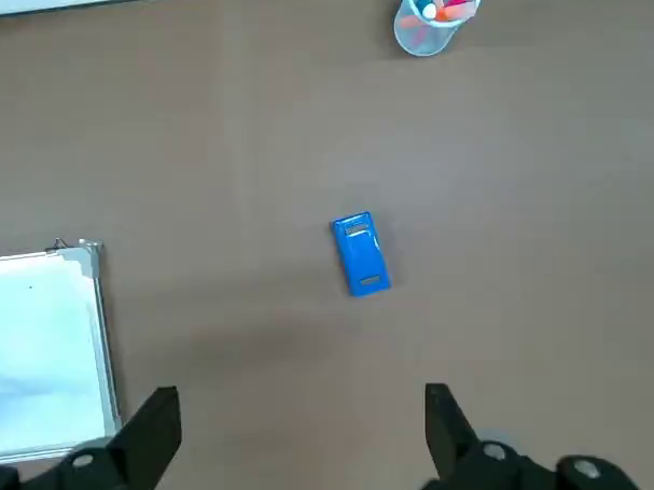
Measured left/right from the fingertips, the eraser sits 5.0 centimeters right.
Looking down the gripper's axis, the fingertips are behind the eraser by 40.6 centimeters.
